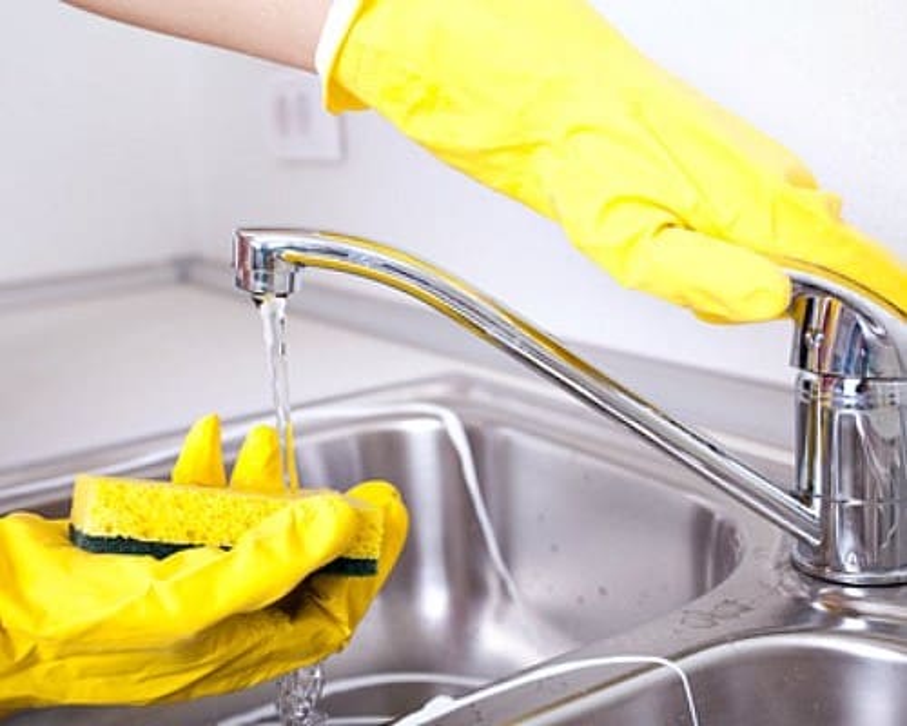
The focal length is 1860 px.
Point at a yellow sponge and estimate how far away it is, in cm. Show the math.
Location: (200, 505)
Edge pixels: (73, 501), (378, 512)
Size in the image = √((378 − 73)² + (512 − 501)²) = 305 px
Real size ≈ 10.6 cm
Distance from the camera = focal length × real size / size in the image = 1860 × 10.6 / 305 = 64.6 cm
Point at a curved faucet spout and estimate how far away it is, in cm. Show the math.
Location: (512, 338)
Edge pixels: (245, 229), (817, 523)
Size in the image = √((817 − 245)² + (523 − 229)²) = 643 px
Real size ≈ 20.6 cm
Distance from the camera = focal length × real size / size in the image = 1860 × 20.6 / 643 = 59.6 cm
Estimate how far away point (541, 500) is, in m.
0.772
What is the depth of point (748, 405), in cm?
75.1
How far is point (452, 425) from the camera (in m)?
0.808
